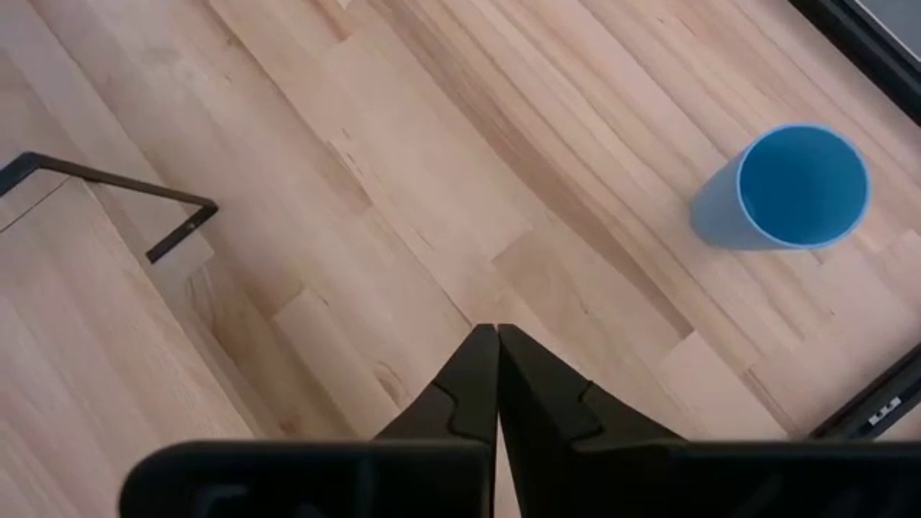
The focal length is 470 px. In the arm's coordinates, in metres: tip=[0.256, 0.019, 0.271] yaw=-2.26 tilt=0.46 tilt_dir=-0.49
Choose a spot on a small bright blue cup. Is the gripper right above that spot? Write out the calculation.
Small bright blue cup: at (785, 200)
Where the gripper would land: (503, 317)
Error right in the picture ≈ 0.218 m
Error up in the picture ≈ 0.090 m
Picture right, in the arm's axes = (cos(yaw), sin(yaw)) = (cos(-2.26), sin(-2.26)) = (-0.636, -0.772)
Picture up, in the arm's axes = (-sin(yaw), cos(yaw)) = (0.772, -0.636)
Move = error right × picture right + error up × picture up = 0.218 × (-0.636, -0.772) + 0.090 × (0.772, -0.636) = (-0.069, -0.226) m
New position = tip + move = (0.256, 0.019) + (-0.069, -0.226) = (0.187, -0.207) m
Distance to move = √((-0.069)² + (-0.226)²) = 0.236 m
Lined up (within 0.02 m)? 0.236 ≥ 0.02, so no
